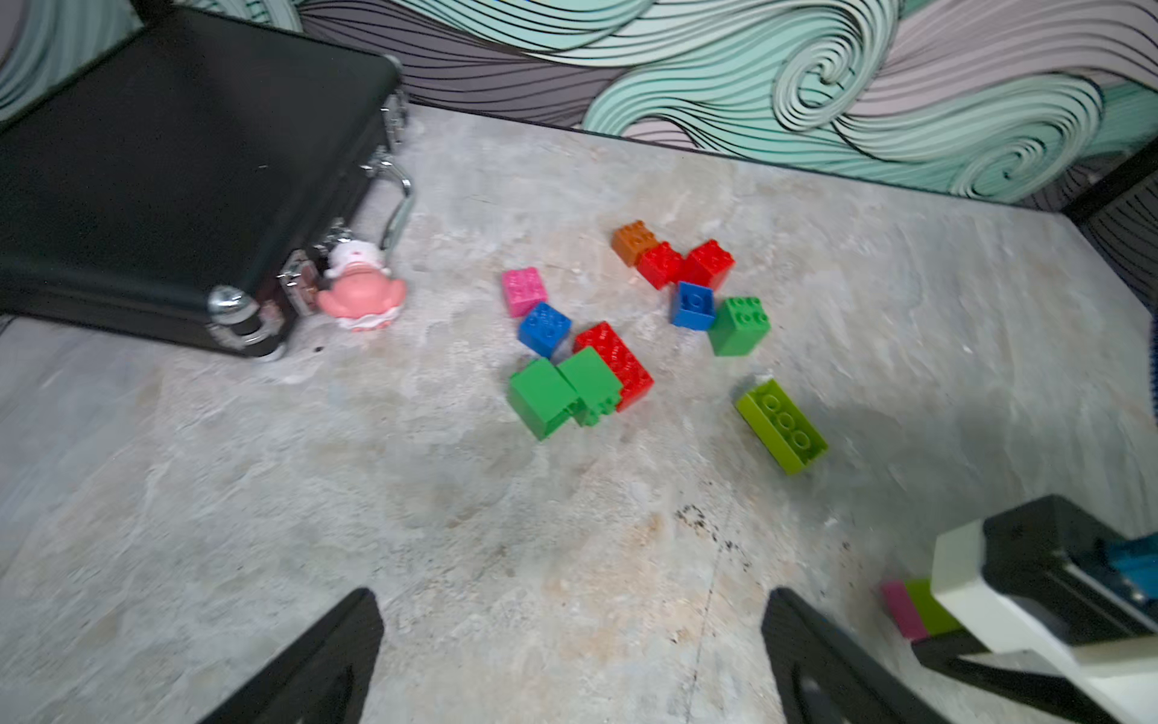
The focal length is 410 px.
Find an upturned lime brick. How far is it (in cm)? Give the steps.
Position in the image: (780, 426)
Edges: (761, 442), (800, 410)
Size in pixels = sqrt((800 - 761)^2 + (442 - 410)^2) = 50 px
True size ≈ 4.1 cm
Depth = focal length * true size / size in pixels = 410 * 4.1 / 50 = 33.6 cm
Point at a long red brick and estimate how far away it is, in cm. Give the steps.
Position in the image: (617, 364)
Edges: (587, 329), (638, 399)
Size in pixels = sqrt((638 - 587)^2 + (399 - 329)^2) = 87 px
True size ≈ 6.5 cm
Depth = focal length * true size / size in pixels = 410 * 6.5 / 87 = 30.6 cm
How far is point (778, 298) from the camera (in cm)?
41.0
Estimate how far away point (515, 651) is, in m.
0.231
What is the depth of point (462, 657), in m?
0.225
